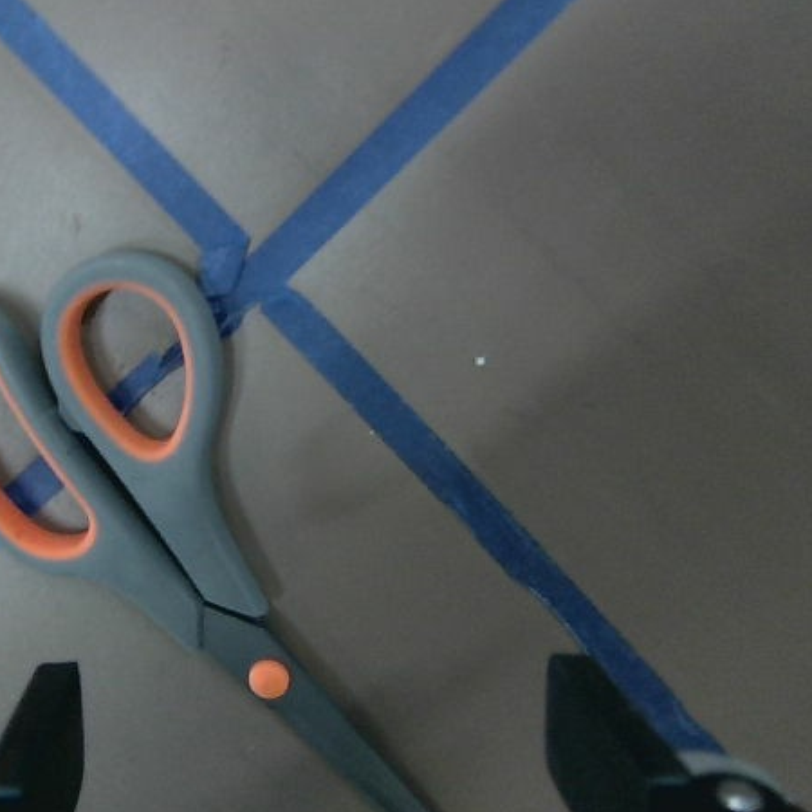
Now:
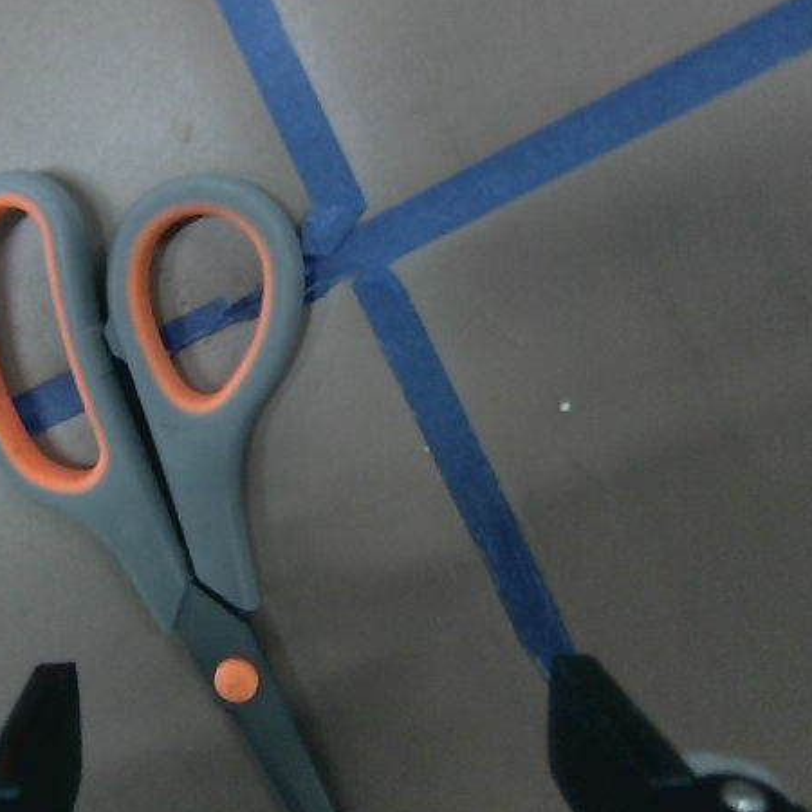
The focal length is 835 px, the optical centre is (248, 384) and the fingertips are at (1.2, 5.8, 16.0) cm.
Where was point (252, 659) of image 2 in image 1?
[278, 657]
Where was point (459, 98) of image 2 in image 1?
[299, 121]
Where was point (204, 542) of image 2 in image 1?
[202, 567]
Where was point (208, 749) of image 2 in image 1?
[267, 746]
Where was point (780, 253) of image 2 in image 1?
[626, 169]
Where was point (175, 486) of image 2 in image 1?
[161, 526]
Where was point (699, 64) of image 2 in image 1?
[494, 30]
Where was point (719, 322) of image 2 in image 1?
[595, 247]
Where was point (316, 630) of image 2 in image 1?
[329, 618]
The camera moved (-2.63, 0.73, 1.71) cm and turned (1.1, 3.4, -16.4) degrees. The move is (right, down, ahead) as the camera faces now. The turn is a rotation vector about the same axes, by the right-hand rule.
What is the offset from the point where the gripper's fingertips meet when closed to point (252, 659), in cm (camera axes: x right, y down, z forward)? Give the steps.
Match in image 1: (278, 657)
Lens distortion: small
Corrected for the turn = (278, 657) rotated by (-1.1, -3.4, 16.4) degrees = (148, 666)
Shift in x = 148 − 252 = -104 px
Pixels from centre = 148 − 248 = -100 px
Depth = (focal length × move right − pixels from centre × move ahead) / shift = (835 × (-2.63) − (-100) × 1.71) / (-104) = (-2196.05 − (-171)) / (-104) = -2025.05 / (-104) = 19.5 cm
Right of the camera = (x − centre x) × depth / focal length = (252 − 248) × 19.5 / 835 = 0.1 cm
Down from the camera = (y − centre y) × depth / focal length = (659 − 384) × 19.5 / 835 = 6.4 cm
From the fingertips = (right, down, depth) − fingertips = (0.1, 6.4, 19.5) − (1.2, 5.8, 16.0) = (-1.1, 0.6, 3.5) cm
Between the fingers? no
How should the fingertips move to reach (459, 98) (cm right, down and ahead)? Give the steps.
Match in image 1: (299, 121)
Lens distortion: small
Corrected for the turn = (299, 121) rotated by (-1.1, -3.4, 16.4) degrees = (319, 157)
Shift in x = 319 − 459 = -140 px
Pixels from centre = 319 − 248 = 71 px
Depth = (focal length × move right − pixels from centre × move ahead) / shift = (835 × (-2.63) − 71 × 1.71) / (-140) = (-2196.05 − 121.41) / (-140) = -2317.46 / (-140) = 16.6 cm
Right of the camera = (x − centre x) × depth / focal length = (459 − 248) × 16.6 / 835 = 4.2 cm
Down from the camera = (y − centre y) × depth / focal length = (98 − 384) × 16.6 / 835 = -5.7 cm
From the fingertips = (right, down, depth) − fingertips = (4.2, -5.7, 16.6) − (1.2, 5.8, 16.0) = (3.0, -11.5, 0.6) cm
Between the fingers? no
